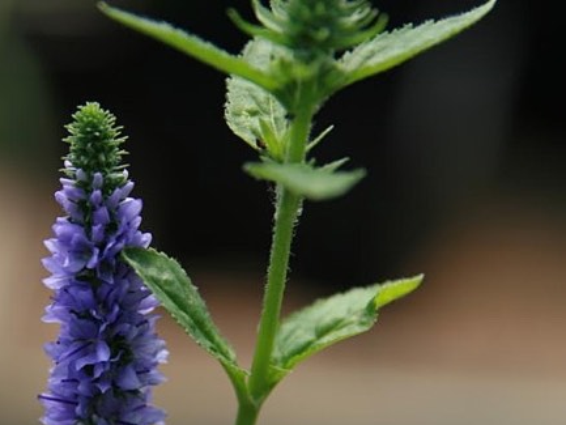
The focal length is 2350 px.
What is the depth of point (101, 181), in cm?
32.7
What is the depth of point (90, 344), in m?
0.33
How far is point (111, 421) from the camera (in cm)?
34.3
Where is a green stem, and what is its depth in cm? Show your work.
Pixel: (277, 264)
Edge pixels: (256, 400), (306, 113)
Apparent size = √((306 − 256)² + (400 − 113)²) = 291 px
Actual size ≈ 4.1 cm
Depth = focal length × actual size ÷ apparent size = 2350 × 4.1 ÷ 291 = 33.1 cm
